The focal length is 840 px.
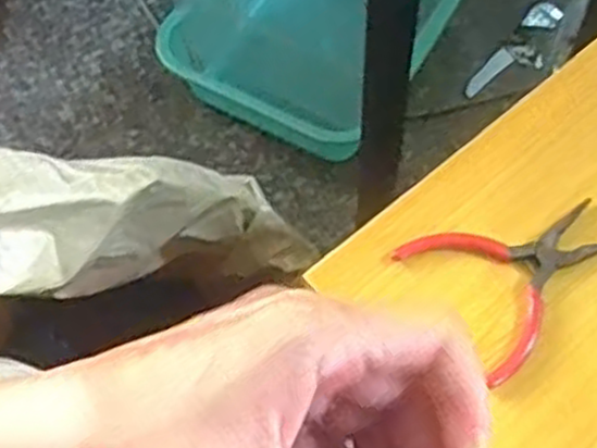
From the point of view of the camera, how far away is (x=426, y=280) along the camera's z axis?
1.461ft

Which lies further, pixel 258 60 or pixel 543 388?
pixel 258 60

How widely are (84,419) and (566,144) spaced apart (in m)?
0.36

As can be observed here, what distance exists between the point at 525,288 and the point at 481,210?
5.1cm

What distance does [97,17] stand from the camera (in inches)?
46.01

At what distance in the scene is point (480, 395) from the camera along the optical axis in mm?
224

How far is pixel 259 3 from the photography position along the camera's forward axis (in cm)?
114.7

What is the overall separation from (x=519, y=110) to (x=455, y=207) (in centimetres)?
7.7

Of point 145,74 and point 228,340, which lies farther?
point 145,74

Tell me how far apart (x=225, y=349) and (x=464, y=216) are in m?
0.27

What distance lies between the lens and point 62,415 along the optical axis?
0.682 feet

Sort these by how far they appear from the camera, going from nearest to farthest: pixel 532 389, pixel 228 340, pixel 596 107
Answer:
pixel 228 340
pixel 532 389
pixel 596 107

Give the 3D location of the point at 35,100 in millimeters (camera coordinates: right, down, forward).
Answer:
(-339, -159, 1100)

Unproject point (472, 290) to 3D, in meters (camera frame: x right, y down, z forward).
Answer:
(0.092, 0.035, 0.441)

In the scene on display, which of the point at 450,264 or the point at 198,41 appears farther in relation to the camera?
the point at 198,41

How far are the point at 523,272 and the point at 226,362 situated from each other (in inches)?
10.61

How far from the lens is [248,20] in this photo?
112.9cm

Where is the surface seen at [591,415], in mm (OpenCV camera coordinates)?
(145, 95, 410)

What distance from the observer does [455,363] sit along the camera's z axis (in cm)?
22.4

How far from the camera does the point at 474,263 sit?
17.58 inches

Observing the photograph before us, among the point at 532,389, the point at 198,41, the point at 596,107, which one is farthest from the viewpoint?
the point at 198,41

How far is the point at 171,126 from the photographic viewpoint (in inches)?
43.71

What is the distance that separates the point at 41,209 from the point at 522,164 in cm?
29.5
